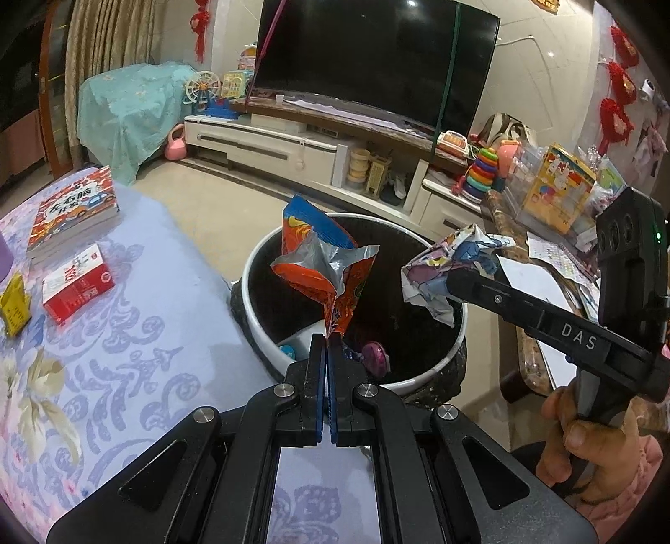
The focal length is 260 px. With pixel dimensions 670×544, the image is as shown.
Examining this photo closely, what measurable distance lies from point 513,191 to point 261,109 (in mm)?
1192

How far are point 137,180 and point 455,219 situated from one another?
72.45 inches

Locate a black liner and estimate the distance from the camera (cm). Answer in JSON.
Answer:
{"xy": [284, 307], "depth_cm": 26.5}

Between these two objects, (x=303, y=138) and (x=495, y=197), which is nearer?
(x=495, y=197)

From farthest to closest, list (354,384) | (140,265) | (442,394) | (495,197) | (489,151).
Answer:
1. (489,151)
2. (495,197)
3. (140,265)
4. (442,394)
5. (354,384)

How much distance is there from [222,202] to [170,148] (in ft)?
2.54

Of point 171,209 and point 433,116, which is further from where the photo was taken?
point 171,209

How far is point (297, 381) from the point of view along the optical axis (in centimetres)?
8.6

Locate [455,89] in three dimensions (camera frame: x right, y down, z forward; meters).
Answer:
(0.555, -0.774, 0.759)

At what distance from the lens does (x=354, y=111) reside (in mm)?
1056

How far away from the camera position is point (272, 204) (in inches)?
48.49

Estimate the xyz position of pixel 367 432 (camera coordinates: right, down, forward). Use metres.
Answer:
(0.013, 0.046, 0.064)

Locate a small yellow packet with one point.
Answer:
(14, 303)

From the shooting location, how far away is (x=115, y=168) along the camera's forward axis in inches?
45.00

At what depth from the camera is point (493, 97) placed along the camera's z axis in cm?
80.2

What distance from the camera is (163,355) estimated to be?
16.0 centimetres

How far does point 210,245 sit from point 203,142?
893 mm

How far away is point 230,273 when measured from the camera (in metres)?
0.90

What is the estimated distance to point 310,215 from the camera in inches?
5.18
